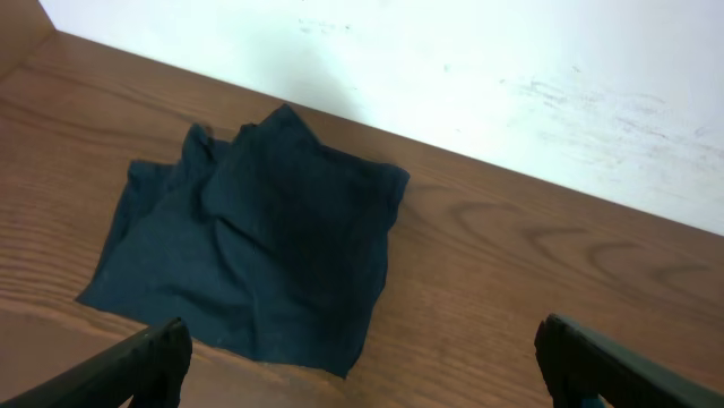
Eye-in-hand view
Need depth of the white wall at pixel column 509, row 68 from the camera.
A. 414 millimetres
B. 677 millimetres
A. 414 millimetres
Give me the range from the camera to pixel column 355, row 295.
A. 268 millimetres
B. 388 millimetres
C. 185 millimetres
B. 388 millimetres
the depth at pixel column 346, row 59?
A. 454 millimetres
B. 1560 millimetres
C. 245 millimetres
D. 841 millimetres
A. 454 millimetres
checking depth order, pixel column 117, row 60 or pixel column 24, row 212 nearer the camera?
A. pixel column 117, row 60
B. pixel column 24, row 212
B. pixel column 24, row 212
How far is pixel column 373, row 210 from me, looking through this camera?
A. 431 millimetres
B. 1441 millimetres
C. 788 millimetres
A. 431 millimetres
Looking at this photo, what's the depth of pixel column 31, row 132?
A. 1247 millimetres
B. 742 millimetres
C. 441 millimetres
C. 441 millimetres
